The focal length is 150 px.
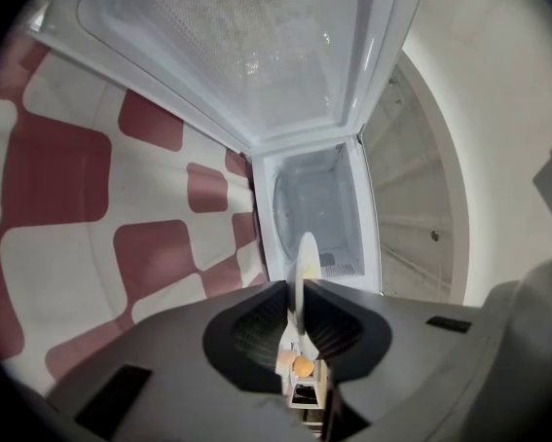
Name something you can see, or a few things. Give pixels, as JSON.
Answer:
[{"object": "plate", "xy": [306, 251]}]

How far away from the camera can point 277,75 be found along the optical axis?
0.341 ft

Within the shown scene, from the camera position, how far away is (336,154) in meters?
0.32

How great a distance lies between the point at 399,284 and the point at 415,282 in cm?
67.1

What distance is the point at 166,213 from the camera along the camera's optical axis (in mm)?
133

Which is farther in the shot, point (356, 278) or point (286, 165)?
point (286, 165)

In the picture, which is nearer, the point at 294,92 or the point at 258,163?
the point at 294,92

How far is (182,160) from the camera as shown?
15.2 centimetres

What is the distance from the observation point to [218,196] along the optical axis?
217 mm

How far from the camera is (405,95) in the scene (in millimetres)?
1475

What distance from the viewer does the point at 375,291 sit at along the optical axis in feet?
0.85

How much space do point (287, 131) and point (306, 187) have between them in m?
0.31

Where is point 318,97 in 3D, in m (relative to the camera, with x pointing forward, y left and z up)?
(0.141, -0.051, 0.153)

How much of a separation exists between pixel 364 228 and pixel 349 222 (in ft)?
0.62

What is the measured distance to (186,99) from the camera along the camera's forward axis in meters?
0.11

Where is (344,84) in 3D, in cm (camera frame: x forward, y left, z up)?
(11.3, -7.4, 15.2)

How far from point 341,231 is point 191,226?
47.4 cm

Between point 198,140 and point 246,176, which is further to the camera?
point 246,176
